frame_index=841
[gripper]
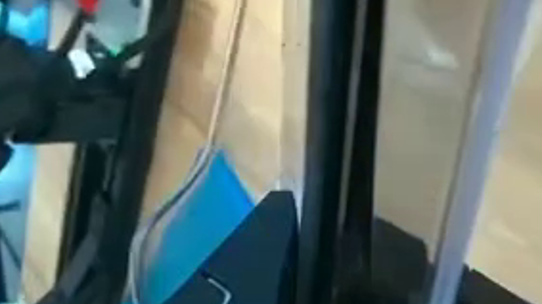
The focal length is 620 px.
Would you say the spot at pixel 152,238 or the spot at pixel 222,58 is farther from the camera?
the spot at pixel 152,238

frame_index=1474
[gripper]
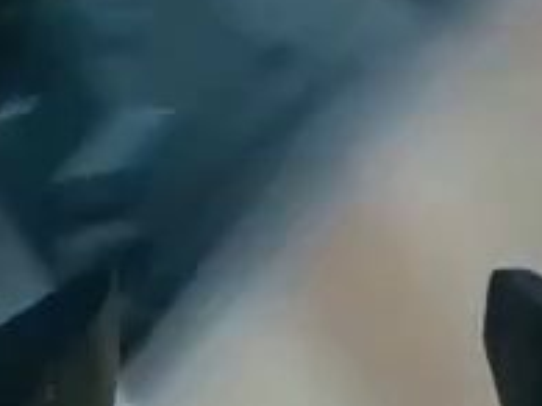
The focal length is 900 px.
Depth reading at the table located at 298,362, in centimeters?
~16 centimeters

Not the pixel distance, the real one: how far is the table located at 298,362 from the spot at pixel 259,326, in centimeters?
~1 centimeter

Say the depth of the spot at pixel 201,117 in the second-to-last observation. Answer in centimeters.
~38 centimeters

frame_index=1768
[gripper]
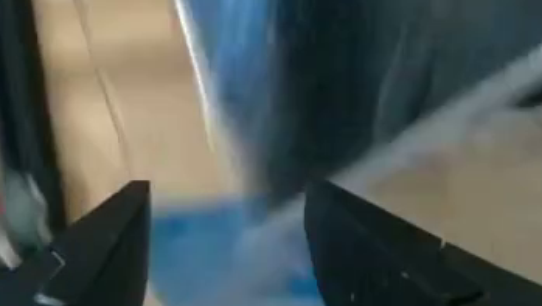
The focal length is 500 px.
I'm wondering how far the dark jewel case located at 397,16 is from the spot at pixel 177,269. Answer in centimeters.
~22 centimeters

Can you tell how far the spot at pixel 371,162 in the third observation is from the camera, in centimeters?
~25 centimeters

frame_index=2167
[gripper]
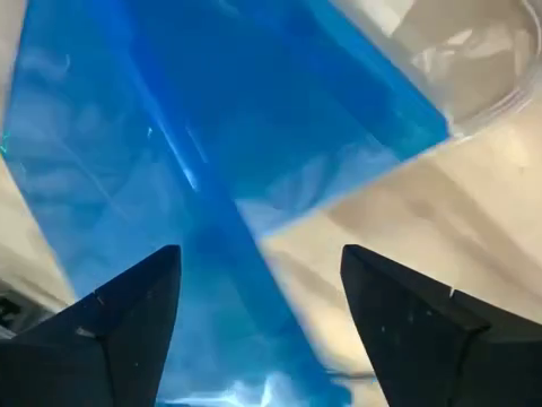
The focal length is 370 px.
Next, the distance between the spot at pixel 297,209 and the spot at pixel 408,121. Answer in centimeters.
~7 centimeters

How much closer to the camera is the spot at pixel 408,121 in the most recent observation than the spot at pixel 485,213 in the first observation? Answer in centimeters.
9 centimeters

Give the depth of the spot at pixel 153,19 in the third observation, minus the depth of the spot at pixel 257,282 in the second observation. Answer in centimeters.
15 centimeters

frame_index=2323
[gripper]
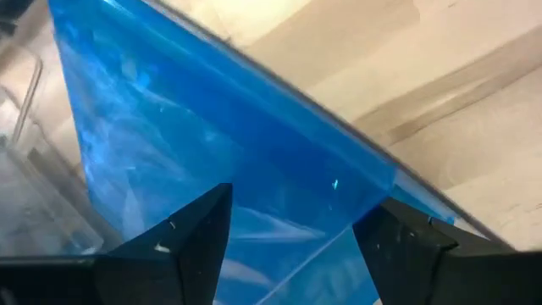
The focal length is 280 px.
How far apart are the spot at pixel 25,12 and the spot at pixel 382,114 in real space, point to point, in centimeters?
~30 centimeters

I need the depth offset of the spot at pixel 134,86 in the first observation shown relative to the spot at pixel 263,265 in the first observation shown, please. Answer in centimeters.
~32 centimeters

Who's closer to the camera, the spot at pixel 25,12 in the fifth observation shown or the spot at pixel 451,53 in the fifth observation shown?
the spot at pixel 451,53 in the fifth observation shown

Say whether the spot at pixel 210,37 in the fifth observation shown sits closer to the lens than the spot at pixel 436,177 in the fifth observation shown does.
no

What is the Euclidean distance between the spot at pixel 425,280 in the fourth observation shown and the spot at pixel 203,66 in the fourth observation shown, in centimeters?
~11 centimeters

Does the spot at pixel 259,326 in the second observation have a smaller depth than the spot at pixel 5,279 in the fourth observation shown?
yes

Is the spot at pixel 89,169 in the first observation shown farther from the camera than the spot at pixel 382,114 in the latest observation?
yes

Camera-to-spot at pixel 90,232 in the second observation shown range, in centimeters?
~18 centimeters

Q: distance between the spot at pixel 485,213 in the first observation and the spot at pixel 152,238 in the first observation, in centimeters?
~26 centimeters

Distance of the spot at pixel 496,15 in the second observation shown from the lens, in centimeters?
~14 centimeters

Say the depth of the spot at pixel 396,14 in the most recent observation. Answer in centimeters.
~15 centimeters

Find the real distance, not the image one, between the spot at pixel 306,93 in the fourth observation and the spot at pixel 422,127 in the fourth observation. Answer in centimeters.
~5 centimeters

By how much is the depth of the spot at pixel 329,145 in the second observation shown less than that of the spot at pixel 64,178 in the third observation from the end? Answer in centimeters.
26 centimeters

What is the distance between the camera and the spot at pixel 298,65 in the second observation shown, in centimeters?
~15 centimeters

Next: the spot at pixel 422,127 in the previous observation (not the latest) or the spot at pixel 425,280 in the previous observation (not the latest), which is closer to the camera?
the spot at pixel 425,280 in the previous observation (not the latest)

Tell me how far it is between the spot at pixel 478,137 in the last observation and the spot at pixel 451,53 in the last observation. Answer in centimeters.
~5 centimeters

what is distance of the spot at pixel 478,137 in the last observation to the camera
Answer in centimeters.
~14 centimeters

